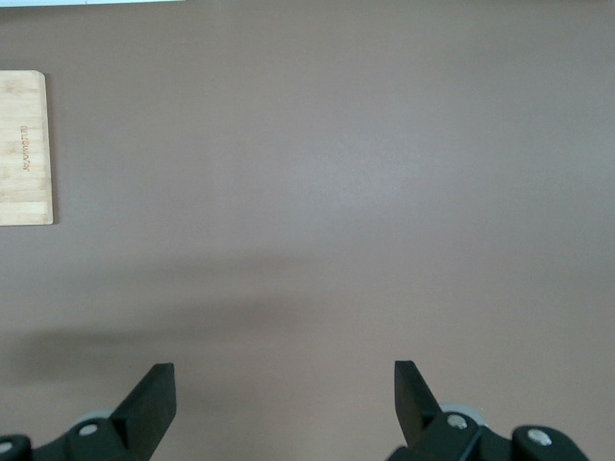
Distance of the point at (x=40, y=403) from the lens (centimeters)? 61.6 cm
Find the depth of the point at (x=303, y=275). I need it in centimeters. 61.5 cm
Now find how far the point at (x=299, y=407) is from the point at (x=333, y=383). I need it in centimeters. 7.2 cm
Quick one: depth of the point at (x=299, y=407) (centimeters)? 62.7 cm
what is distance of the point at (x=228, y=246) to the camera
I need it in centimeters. 60.9 cm
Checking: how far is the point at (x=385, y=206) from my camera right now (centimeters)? 61.1 cm
